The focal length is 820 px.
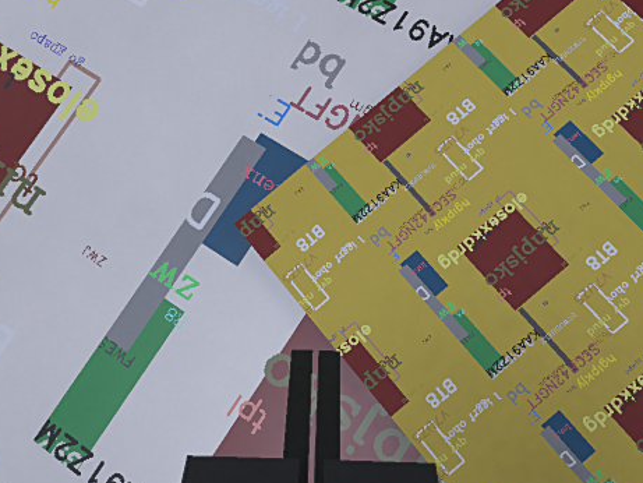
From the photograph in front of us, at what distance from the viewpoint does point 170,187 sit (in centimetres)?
31.4

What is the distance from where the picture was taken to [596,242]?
0.272 meters

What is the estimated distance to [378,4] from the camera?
31.7 centimetres

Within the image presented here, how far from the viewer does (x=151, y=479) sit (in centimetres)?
29.0

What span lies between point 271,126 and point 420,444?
0.426 ft

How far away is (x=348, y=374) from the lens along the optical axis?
0.286 m

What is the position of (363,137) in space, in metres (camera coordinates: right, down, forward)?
(0.015, -0.037, 0.295)

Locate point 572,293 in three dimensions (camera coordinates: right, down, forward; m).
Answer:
(0.083, 0.017, 0.270)

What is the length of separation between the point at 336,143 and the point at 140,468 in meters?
0.135

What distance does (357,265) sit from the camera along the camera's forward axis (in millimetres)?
285

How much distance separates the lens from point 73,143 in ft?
1.070

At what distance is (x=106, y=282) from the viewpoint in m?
0.310

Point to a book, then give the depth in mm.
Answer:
[561,284], 271 mm
